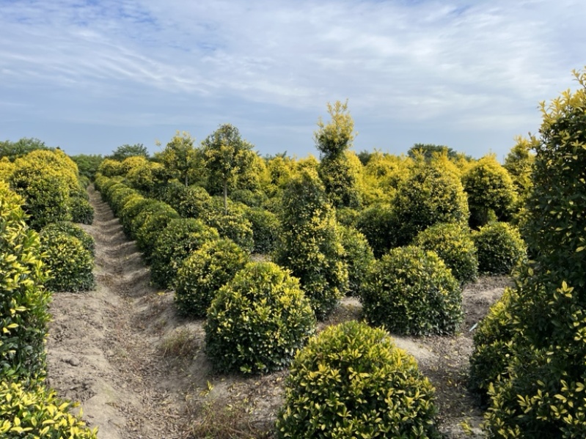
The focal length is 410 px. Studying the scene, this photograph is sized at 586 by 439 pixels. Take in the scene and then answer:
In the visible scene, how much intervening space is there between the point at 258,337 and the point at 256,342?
0.07m

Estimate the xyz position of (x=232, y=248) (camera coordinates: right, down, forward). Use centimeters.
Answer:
(-113, 55, 766)

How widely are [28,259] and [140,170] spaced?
21.3 meters

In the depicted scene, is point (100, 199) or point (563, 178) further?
point (100, 199)

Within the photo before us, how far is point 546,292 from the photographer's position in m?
2.90

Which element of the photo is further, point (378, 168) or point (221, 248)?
point (378, 168)

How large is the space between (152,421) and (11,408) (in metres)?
2.70

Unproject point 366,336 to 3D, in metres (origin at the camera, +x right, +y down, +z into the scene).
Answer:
(0.69, 1.10, 3.87)

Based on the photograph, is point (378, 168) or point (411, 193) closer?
point (411, 193)

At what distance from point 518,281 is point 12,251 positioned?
3.79 m

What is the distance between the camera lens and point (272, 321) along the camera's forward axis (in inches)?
206

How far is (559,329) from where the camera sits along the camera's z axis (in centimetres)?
277

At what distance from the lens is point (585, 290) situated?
8.99 feet

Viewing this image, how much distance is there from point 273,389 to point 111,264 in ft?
30.1

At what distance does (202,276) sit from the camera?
722 centimetres

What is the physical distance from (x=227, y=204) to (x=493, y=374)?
10.7 m

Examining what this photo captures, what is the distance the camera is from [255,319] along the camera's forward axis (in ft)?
17.0

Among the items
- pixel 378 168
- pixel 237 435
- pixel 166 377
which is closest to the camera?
pixel 237 435

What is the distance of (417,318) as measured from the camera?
612 centimetres

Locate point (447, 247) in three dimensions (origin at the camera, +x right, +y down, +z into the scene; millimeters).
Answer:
(3036, 550, 8130)

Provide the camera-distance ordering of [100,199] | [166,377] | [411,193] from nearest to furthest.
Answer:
[166,377] < [411,193] < [100,199]

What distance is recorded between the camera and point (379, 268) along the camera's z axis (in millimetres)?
6530

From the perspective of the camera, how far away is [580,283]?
2682 millimetres
